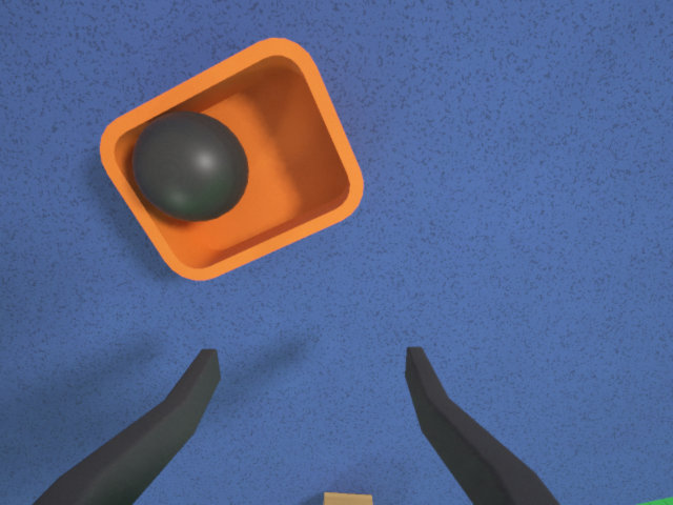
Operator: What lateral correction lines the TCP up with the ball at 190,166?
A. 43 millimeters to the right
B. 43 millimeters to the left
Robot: B.
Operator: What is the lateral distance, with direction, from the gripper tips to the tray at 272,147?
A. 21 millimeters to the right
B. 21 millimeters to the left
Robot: B.
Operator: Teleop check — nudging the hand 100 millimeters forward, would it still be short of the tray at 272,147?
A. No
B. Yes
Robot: A.
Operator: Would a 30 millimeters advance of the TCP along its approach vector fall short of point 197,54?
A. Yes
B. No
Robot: A.
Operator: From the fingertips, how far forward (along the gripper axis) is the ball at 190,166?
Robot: 9 millimeters
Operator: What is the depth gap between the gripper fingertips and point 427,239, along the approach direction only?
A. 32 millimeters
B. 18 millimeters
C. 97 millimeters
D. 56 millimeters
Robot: D.
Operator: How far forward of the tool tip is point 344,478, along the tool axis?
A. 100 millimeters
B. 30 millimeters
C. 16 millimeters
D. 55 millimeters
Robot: D.
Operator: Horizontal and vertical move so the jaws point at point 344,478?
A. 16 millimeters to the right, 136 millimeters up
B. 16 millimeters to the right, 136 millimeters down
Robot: B.
